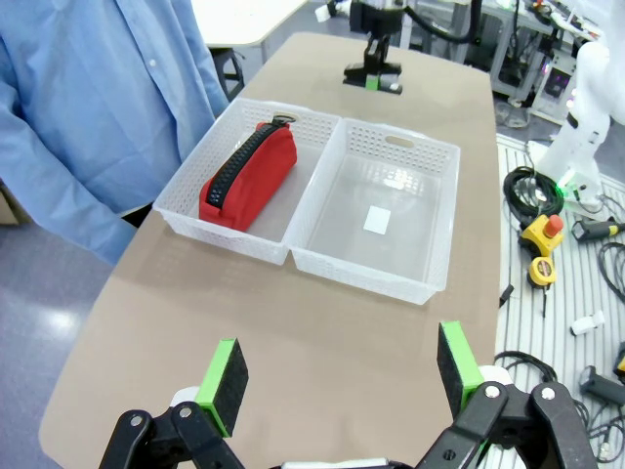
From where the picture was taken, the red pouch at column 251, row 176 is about 52 cm away.
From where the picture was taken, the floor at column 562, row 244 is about 71 cm away.
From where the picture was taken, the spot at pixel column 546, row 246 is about 65 cm away.
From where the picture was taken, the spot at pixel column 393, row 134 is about 60 cm away.
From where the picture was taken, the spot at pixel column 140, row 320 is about 47 cm away.
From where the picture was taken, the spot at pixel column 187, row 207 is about 56 cm away.
